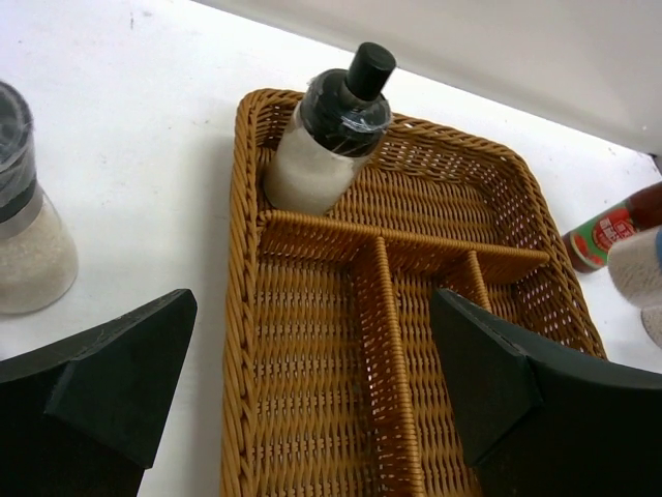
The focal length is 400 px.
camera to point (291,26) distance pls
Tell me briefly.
48.1 cm from the camera.

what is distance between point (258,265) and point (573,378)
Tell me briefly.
Estimated: 25.3 cm.

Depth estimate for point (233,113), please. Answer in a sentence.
The depth is 37.8 cm.

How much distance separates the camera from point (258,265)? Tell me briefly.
Roughly 30.2 cm from the viewpoint.

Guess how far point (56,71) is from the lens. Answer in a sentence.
It's about 32.9 cm away.

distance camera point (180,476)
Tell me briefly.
23.1 cm.

